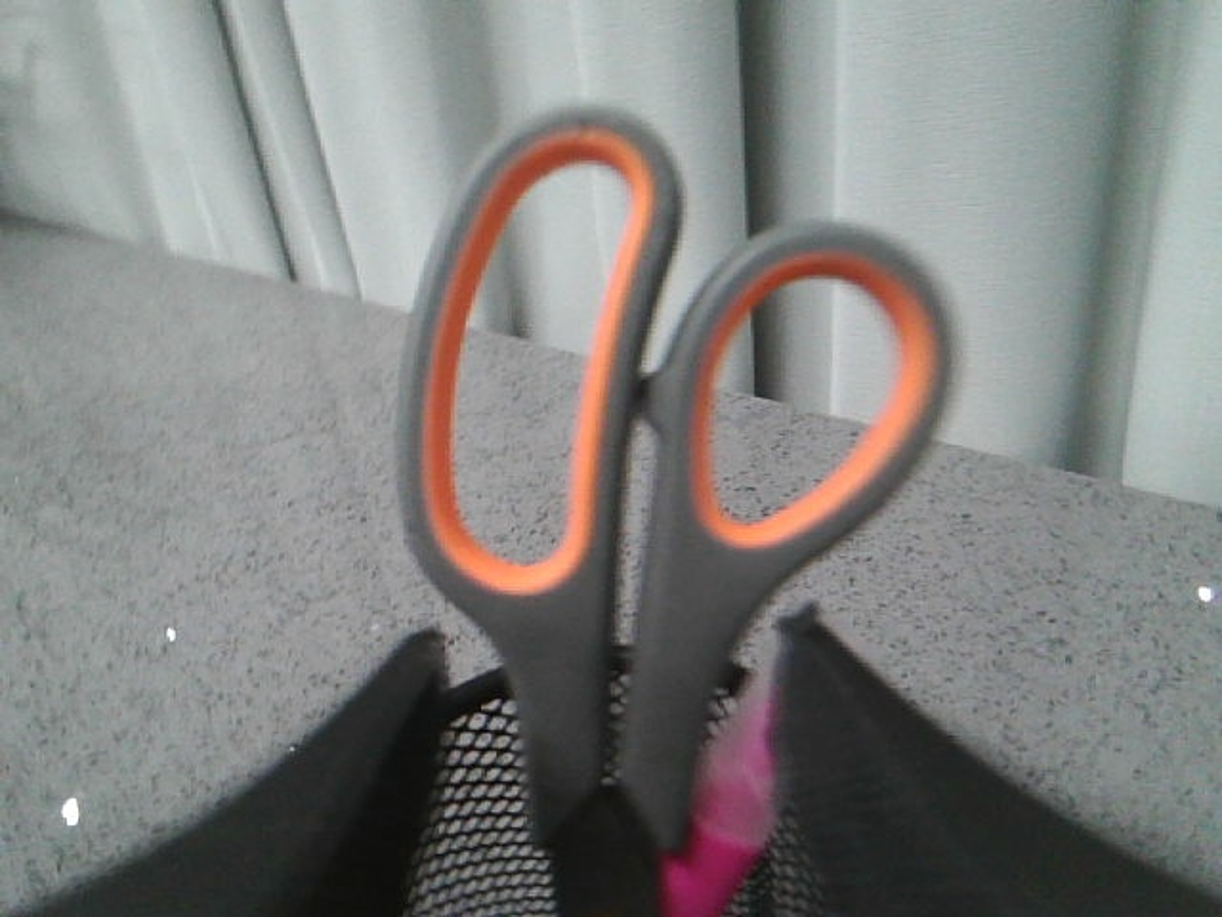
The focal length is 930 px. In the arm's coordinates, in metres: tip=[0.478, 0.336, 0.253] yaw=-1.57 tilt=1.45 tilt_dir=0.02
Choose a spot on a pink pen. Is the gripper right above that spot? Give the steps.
Pink pen: pixel (732, 801)
Where the gripper would land: (623, 692)
Gap right in the image ≈ 0.012 m
Gap up in the image ≈ 0.017 m, after correcting for the viewing angle (in raw pixels, the point is below the landing spot)
Image right, in the arm's axes = (cos(yaw), sin(yaw)) = (cos(-1.57), sin(-1.57)) = (0.001, -1.000)
Image up, in the arm's axes = (-sin(yaw), cos(yaw)) = (1.000, 0.001)
Move = gap right × image right + gap up × image up = 0.012 × (0.001, -1.000) + 0.017 × (1.000, 0.001) = (0.017, -0.012) m
Goal = tip + move = (0.478, 0.336) + (0.017, -0.012) = (0.495, 0.324) m
Distance to move = √(0.017² + (-0.012)²) = 0.021 m
Lined up (within 0.02 m)? 0.021 ≥ 0.02, so no
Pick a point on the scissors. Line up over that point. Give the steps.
Scissors: pixel (715, 564)
Where the gripper would land: (623, 692)
Gap right in the image ≈ 0.013 m
Gap up in the image ≈ -0.003 m
Image right, in the arm's axes = (cos(yaw), sin(yaw)) = (cos(-1.57), sin(-1.57)) = (0.001, -1.000)
Image up, in the arm's axes = (-sin(yaw), cos(yaw)) = (1.000, 0.001)
Move = gap right × image right + gap up × image up = 0.013 × (0.001, -1.000) + (-0.003) × (1.000, 0.001) = (-0.003, -0.013) m
Goal = tip + move = (0.478, 0.336) + (-0.003, -0.013) = (0.475, 0.323) m
Distance to move = √((-0.003)² + (-0.013)²) = 0.013 m
Already lined up (within 0.02 m)? 0.013 < 0.02, so yes
